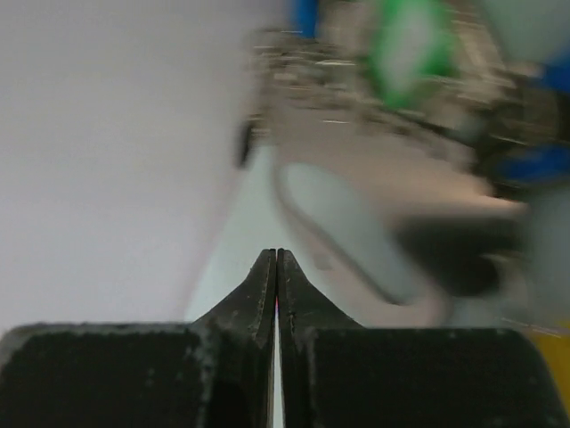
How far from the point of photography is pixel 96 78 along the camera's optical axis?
167mm

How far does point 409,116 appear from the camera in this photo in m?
0.117

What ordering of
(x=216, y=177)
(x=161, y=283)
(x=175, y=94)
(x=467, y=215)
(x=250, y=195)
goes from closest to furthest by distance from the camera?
(x=467, y=215), (x=175, y=94), (x=250, y=195), (x=216, y=177), (x=161, y=283)

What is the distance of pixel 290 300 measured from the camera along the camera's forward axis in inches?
3.70

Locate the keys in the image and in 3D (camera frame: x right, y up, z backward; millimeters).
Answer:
[406,41], at (36, 51, -113)

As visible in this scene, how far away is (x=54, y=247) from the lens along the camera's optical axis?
0.883 ft

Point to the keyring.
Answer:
[529, 120]

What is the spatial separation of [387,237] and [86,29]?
140 mm

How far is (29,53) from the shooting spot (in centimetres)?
14.6

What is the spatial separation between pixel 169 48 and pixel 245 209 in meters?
0.114

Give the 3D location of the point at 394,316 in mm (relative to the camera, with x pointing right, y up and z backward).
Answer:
(40, -37, -139)

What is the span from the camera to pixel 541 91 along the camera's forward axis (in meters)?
0.081

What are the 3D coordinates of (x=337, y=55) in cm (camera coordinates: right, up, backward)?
(1.9, 5.7, -14.0)

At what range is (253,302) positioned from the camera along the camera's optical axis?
9.2 centimetres

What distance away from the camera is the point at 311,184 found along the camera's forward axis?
17.8cm

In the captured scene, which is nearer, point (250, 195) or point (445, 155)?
point (445, 155)

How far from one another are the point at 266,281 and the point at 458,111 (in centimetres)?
6.9

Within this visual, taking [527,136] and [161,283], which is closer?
[527,136]

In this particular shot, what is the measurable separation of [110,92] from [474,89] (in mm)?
153
